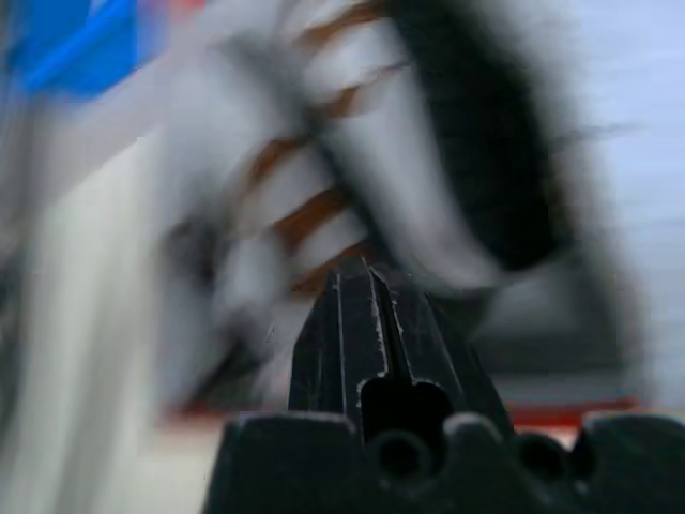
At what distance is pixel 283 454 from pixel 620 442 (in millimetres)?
38

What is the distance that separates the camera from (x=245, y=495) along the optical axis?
0.042 metres

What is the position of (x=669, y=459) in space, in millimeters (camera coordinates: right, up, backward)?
(36, -22, -46)

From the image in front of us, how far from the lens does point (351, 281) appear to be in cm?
8.0

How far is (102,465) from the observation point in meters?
0.310

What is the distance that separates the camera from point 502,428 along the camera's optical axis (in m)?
0.058

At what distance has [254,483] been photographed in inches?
1.67

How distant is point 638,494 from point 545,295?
84mm

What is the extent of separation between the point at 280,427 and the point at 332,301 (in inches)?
1.17

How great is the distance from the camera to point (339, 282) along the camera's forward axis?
0.261 feet

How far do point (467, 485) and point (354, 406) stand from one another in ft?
0.054

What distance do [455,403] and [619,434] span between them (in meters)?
0.019

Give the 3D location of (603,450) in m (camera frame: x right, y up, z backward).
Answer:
(0.030, -0.022, -0.047)

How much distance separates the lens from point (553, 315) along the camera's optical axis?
0.401ft

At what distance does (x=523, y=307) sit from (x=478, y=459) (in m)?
0.085

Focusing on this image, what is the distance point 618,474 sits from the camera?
0.046m

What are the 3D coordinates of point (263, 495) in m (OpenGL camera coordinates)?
(-0.007, -0.024, -0.042)

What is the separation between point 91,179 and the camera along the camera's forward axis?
400mm
